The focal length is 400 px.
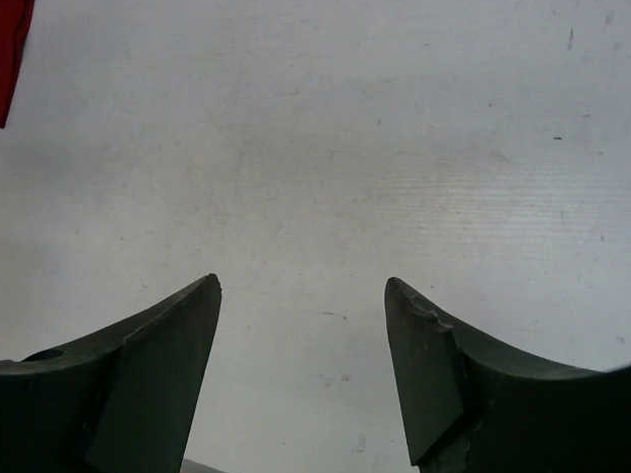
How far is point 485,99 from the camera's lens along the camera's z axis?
28.9cm

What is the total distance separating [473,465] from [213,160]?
13.62 inches

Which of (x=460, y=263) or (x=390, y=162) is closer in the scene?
(x=460, y=263)

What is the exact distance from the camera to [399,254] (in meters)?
0.306

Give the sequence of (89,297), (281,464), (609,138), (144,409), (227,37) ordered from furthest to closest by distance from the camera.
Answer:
(89,297), (227,37), (281,464), (609,138), (144,409)

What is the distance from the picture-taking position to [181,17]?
1.301 ft

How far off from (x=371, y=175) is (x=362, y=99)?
0.063 m

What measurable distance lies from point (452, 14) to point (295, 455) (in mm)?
374

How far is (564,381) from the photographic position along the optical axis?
4.2cm

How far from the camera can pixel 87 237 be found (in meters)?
0.427

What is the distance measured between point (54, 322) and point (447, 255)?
0.426 m

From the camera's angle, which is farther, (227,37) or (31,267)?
(31,267)

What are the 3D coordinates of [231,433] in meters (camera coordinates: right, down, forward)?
(-0.076, 0.176, 0.351)

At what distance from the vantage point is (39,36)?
47.3 cm

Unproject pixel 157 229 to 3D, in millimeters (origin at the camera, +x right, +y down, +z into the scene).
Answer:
(-157, -6, 393)

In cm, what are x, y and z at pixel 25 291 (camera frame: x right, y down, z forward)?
(-33.9, 6.4, 45.9)

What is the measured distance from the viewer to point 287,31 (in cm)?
35.2

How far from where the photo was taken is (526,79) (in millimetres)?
280

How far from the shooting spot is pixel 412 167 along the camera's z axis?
0.306 metres

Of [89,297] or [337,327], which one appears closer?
[337,327]

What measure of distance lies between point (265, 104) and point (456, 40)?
0.165 metres

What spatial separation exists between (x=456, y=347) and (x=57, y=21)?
57.4 centimetres

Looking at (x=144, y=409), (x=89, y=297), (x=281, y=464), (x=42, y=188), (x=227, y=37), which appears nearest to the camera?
(x=144, y=409)
